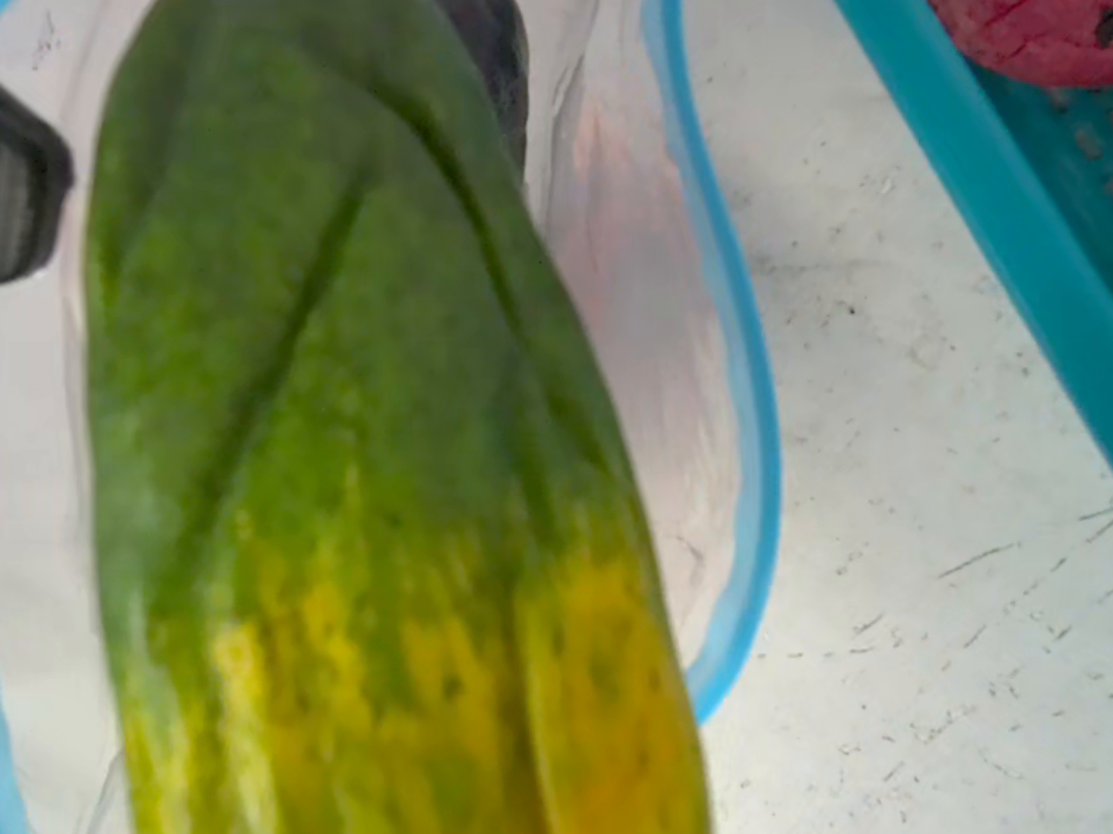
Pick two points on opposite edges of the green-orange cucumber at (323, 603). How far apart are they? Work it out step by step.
Actual span ≈ 3.9 cm
Edge pixels: (104, 631), (657, 562)
Span in pixels = √((657 - 104)² + (631 - 562)²) = 557 px
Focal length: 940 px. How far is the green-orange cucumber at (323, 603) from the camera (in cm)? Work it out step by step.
Depth = focal length · actual span / span in pixels = 940 · 3.9 / 557 = 6.6 cm
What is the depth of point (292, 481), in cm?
6.4
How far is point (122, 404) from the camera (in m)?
0.069
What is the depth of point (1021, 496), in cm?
25.9
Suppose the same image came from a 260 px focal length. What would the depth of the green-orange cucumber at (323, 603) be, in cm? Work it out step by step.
Depth = focal length · actual span / span in pixels = 260 · 3.9 / 557 = 1.8 cm
